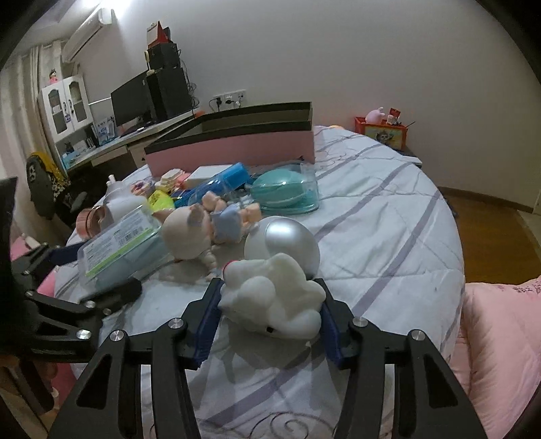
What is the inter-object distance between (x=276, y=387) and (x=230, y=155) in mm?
276

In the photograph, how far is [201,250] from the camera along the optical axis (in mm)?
143

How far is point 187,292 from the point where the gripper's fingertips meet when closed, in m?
0.06

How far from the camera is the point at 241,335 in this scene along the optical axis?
0.342 ft

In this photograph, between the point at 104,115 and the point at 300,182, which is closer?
the point at 300,182

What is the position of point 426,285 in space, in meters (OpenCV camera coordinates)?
(0.106, 0.036, 0.103)

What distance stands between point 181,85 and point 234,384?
5.226ft

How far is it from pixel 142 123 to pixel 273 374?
1842mm

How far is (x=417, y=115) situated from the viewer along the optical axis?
0.99 m

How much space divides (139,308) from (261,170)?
0.691 feet

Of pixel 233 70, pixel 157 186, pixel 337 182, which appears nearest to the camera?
pixel 337 182

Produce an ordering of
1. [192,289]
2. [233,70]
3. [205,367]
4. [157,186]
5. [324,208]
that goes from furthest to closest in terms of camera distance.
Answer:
[233,70]
[157,186]
[324,208]
[192,289]
[205,367]

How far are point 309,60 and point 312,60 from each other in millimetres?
18

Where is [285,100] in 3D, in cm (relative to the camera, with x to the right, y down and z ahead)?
(12.8, -87.7, 119.8)

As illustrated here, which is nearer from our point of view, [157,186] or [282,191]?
[282,191]

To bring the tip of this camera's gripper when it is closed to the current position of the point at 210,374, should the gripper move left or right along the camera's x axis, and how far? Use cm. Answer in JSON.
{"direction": "left", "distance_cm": 3.0}

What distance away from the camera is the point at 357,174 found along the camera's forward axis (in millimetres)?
221

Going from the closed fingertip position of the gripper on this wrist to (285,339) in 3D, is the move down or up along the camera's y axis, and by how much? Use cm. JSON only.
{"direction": "down", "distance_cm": 2.1}

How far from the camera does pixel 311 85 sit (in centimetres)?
109.0

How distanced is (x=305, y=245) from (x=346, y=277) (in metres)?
0.04

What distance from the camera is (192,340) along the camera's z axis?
66 millimetres

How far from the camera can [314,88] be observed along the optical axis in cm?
109.9

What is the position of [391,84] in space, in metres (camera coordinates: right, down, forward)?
(0.826, -0.963, 0.924)

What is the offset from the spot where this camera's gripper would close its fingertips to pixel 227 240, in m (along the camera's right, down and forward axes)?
(-0.031, -0.029, 0.026)

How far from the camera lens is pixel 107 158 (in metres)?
1.12

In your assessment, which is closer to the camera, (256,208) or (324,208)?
(256,208)

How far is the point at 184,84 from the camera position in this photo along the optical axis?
1.11m
